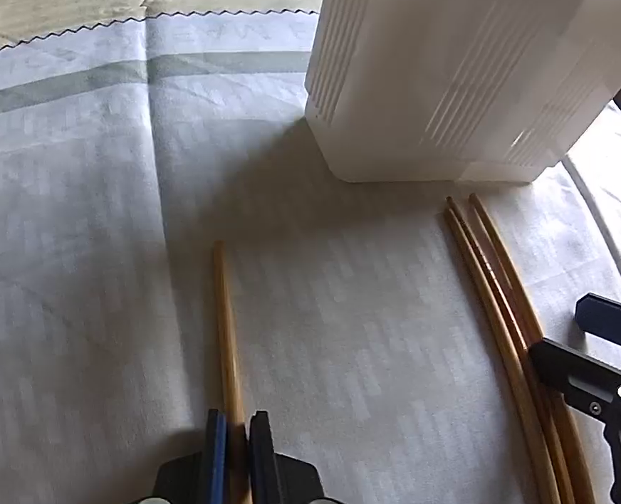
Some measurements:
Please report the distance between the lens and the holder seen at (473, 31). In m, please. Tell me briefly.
It's 0.123 meters away.
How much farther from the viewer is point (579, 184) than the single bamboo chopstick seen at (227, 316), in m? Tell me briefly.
The gap is 0.105 meters.
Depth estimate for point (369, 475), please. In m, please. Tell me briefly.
Estimated at 0.123 meters.
